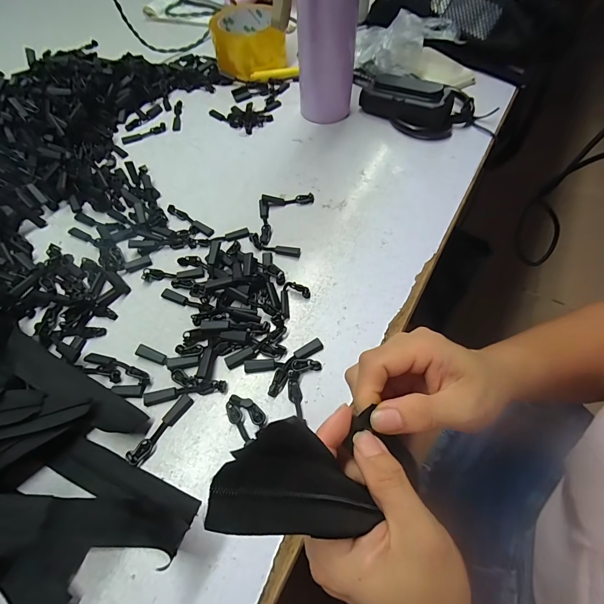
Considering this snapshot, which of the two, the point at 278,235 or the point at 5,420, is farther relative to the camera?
the point at 278,235

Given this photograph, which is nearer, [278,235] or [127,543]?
[127,543]

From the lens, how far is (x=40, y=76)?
0.383 meters

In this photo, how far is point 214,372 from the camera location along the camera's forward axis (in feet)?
0.839

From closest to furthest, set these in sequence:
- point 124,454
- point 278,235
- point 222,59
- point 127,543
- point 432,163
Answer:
point 127,543, point 124,454, point 278,235, point 432,163, point 222,59

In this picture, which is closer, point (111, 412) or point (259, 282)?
point (111, 412)

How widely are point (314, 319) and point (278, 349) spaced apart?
4.1 centimetres

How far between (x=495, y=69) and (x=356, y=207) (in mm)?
316

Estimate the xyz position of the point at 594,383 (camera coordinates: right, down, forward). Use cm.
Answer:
(22.7, 6.3, 25.5)

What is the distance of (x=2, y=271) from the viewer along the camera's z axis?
30.1 centimetres

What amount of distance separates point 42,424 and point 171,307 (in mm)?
119

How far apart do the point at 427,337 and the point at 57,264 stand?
0.332 m

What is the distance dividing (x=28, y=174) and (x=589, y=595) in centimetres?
55.0

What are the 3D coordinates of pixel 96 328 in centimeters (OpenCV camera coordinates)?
(-17.4, 2.3, 27.7)

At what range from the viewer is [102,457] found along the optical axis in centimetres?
22.8

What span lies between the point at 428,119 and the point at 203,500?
43.2 centimetres

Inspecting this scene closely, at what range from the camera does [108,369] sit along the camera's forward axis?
25.6 centimetres

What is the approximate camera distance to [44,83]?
1.254 feet

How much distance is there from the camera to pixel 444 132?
0.387 metres

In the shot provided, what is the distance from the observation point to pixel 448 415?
0.176 metres

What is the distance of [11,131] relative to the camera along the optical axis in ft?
1.191

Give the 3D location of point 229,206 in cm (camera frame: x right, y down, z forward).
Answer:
(-7.7, -10.2, 35.0)

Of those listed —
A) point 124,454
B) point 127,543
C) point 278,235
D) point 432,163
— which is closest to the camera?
point 127,543
